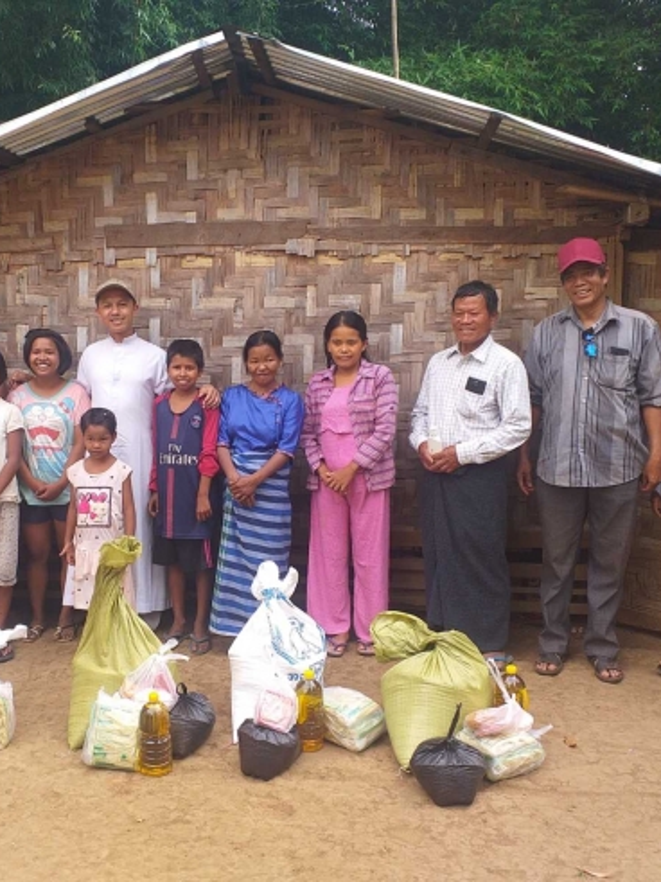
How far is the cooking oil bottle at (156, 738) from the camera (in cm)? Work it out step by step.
Edges: (154, 690), (154, 776)
Actual size ≈ 32.3 cm
Size in pixels = 776 − 690 = 86 px
Focal length ≈ 880 px
Distance = focal length × actual size / size in pixels = 880 × 32.3 / 86 = 330.5 cm
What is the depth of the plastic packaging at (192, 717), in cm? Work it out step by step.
Edges: (180, 683), (180, 759)
Actual size ≈ 30.1 cm
Size in pixels = 759 − 683 = 76 px
Distance = focal length × actual size / size in pixels = 880 × 30.1 / 76 = 348.5 cm
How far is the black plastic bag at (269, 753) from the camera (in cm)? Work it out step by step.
Edges: (238, 750), (300, 750)
Actual size ≈ 23.2 cm
Size in pixels = 300 − 238 = 62 px
Distance = focal length × actual size / size in pixels = 880 × 23.2 / 62 = 329.3 cm
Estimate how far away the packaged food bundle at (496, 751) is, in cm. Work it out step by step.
Edges: (459, 738), (542, 742)
Actual size ≈ 30.5 cm
Size in pixels = √((542 − 459)² + (742 − 738)²) = 83 px
Distance = focal length × actual size / size in pixels = 880 × 30.5 / 83 = 323.4 cm
